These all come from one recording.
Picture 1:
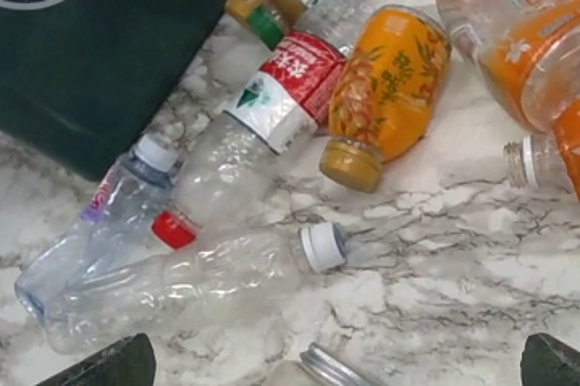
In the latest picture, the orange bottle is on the right.
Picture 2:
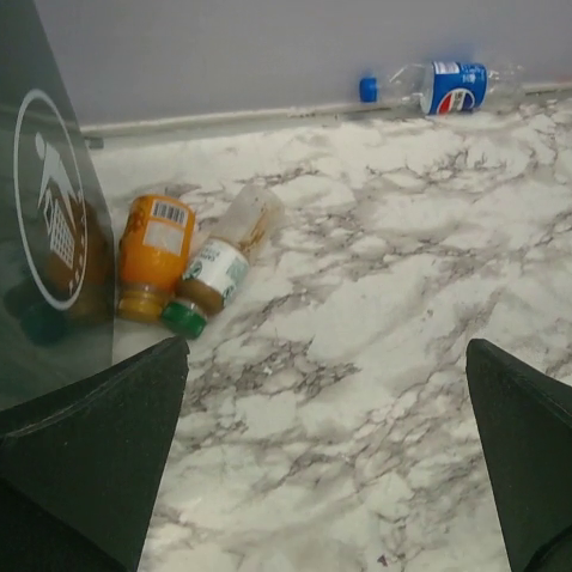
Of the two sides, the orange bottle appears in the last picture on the left.
